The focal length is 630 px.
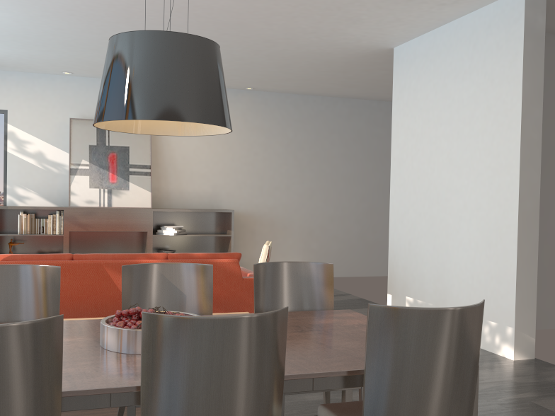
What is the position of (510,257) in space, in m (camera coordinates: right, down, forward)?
(2.00, 0.42, 5.37)

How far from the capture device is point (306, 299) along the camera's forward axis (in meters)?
3.59

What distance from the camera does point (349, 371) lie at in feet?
7.35

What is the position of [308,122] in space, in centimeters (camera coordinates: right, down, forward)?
(53, -147, 1081)

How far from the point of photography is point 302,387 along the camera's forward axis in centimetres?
221

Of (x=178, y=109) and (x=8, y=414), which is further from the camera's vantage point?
(x=178, y=109)

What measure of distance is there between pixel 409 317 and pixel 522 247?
3.61 meters

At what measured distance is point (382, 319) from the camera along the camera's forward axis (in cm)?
213

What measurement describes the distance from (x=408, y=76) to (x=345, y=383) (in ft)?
17.7

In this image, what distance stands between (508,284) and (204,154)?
6.01m

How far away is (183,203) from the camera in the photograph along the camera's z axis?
1015cm

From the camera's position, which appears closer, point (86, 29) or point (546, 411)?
point (546, 411)

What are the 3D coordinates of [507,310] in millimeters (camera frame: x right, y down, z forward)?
(1990, 884, 5393)

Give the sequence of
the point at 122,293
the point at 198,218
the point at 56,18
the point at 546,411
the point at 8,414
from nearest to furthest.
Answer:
the point at 8,414 < the point at 122,293 < the point at 546,411 < the point at 56,18 < the point at 198,218

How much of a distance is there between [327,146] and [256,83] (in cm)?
182

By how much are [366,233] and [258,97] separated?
3.06 metres

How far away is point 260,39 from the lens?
283 inches

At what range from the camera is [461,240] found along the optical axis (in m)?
6.05

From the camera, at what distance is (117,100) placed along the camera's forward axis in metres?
2.38

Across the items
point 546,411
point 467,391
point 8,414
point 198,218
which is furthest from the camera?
point 198,218

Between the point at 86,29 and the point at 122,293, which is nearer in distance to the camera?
the point at 122,293

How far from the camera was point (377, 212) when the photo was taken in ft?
36.9

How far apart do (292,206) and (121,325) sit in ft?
27.3
